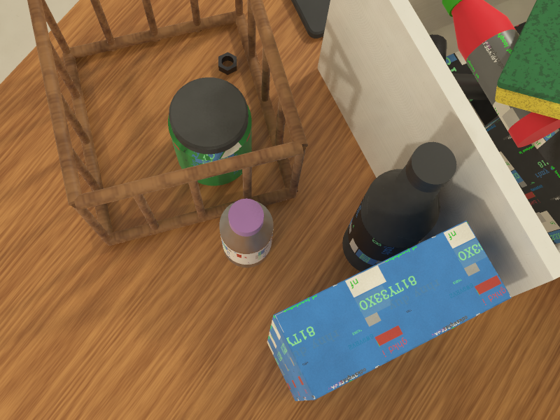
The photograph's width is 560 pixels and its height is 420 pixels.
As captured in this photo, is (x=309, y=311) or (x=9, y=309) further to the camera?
(x=9, y=309)

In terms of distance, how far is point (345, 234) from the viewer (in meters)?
0.633

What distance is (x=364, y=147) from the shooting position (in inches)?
26.22

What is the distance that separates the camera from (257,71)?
684 millimetres

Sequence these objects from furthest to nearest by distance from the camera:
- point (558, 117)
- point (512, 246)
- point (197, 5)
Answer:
point (197, 5), point (558, 117), point (512, 246)

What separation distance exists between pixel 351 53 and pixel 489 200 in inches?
8.13

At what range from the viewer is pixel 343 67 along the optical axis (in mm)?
626

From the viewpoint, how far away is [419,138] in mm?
527

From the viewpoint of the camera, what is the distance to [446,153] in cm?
43.1

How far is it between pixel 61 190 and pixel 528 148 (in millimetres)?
444

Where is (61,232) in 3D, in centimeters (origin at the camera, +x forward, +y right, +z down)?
(64.1, -21.6, 2.2)

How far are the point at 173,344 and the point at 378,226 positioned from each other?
0.776ft

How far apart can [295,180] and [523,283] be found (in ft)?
0.755

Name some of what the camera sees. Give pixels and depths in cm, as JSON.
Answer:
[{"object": "jar", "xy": [210, 125], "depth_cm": 57.4}, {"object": "bottle", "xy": [399, 207], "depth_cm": 48.0}, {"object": "box", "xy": [383, 312], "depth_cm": 42.9}]

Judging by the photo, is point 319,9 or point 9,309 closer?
point 9,309

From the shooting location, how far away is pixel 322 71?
692 mm

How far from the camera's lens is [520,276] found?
0.462 metres

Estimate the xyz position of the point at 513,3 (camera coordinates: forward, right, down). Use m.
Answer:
(0.734, 0.264, -0.233)
